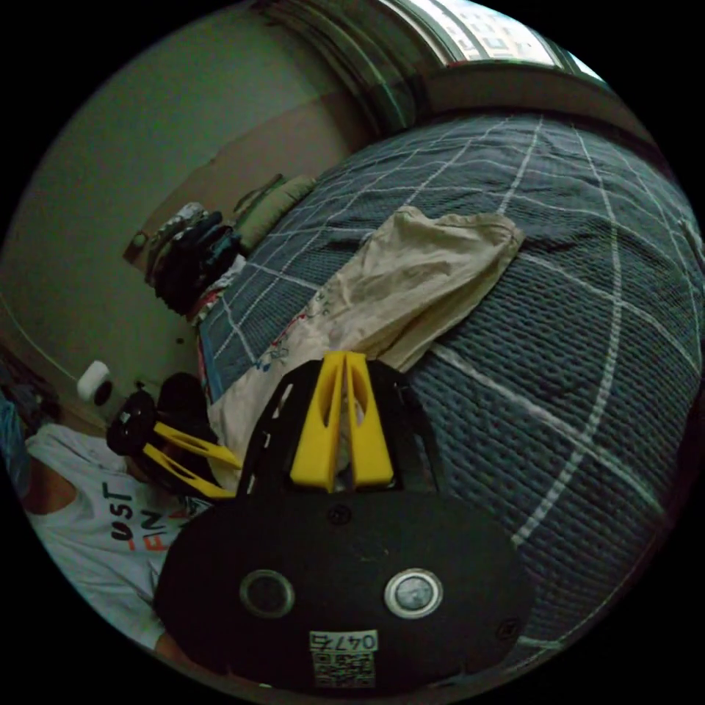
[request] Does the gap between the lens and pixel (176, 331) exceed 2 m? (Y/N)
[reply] N
